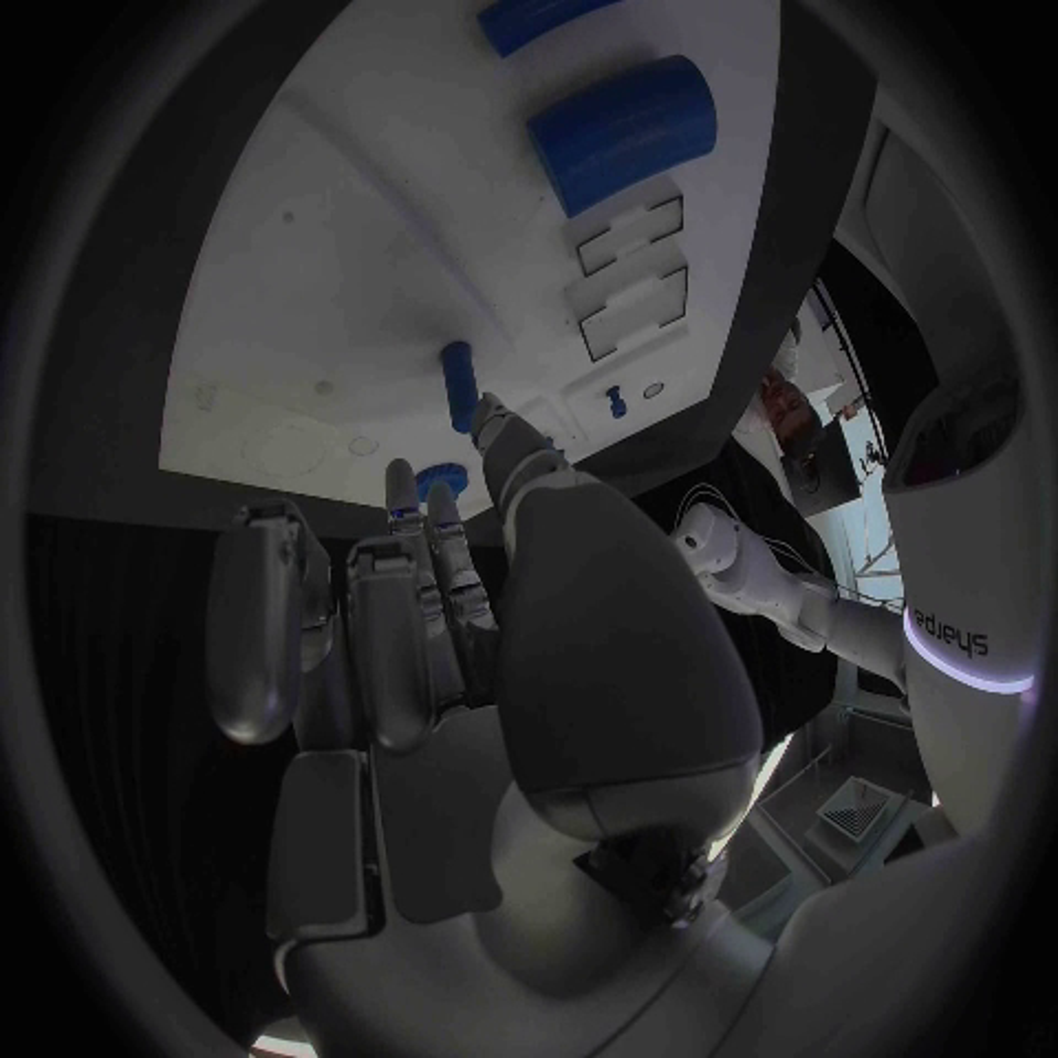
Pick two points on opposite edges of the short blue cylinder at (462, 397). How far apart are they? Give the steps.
True size ≈ 4.1 cm
Edge pixels: (454, 342), (468, 432)
Size in pixels = √((468 − 454)² + (432 − 342)²) = 91 px
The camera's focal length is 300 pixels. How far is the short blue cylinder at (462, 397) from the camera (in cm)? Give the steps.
Depth = focal length × true size / size in pixels = 300 × 4.1 / 91 = 13.5 cm
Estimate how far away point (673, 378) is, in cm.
25.5
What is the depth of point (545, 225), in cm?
10.9
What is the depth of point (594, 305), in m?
0.139
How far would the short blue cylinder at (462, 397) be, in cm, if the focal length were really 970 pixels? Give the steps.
Depth = focal length × true size / size in pixels = 970 × 4.1 / 91 = 43.7 cm
